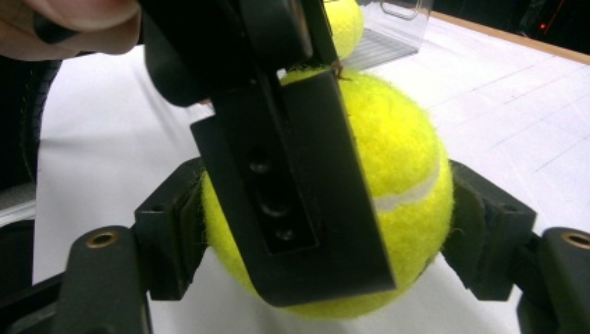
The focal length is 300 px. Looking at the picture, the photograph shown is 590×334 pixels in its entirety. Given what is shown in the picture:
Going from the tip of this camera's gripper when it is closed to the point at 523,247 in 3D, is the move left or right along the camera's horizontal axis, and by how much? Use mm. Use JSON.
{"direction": "right", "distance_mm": 42}

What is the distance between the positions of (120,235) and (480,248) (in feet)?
0.265

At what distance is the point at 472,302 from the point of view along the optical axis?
0.429 feet

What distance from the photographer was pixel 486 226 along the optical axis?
69mm

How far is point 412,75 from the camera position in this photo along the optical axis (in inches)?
11.57

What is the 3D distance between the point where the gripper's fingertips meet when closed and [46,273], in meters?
0.131

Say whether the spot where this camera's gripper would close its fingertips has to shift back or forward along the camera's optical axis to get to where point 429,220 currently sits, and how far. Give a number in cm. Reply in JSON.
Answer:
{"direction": "back", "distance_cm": 5.3}

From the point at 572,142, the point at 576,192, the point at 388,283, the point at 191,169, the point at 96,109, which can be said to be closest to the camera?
the point at 388,283

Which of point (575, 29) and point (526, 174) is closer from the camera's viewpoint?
point (526, 174)

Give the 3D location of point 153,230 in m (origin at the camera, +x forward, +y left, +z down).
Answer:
(0.066, 0.031, 0.014)

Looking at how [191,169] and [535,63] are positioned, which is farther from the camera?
[535,63]

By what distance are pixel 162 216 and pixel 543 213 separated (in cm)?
19.7

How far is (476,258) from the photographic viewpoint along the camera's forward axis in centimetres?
7.1

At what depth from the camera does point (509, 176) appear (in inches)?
7.47

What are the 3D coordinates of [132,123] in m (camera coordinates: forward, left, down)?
(0.231, 0.124, -0.033)

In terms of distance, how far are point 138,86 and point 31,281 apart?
7.18 inches

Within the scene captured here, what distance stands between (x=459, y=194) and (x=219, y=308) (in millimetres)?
105

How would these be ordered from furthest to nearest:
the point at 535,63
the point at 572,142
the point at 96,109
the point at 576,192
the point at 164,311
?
the point at 535,63 → the point at 96,109 → the point at 572,142 → the point at 576,192 → the point at 164,311

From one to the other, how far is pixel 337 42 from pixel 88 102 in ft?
0.708

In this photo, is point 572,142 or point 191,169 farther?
point 572,142

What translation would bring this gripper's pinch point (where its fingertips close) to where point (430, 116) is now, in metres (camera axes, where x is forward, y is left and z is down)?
(0.127, -0.099, -0.047)

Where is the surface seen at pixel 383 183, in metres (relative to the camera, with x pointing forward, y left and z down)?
(0.054, -0.016, 0.003)

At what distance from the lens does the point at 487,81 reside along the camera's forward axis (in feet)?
0.941

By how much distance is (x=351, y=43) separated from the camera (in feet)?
0.898

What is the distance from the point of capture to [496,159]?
0.202m

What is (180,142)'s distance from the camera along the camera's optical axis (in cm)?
21.3

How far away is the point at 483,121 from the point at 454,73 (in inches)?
3.47
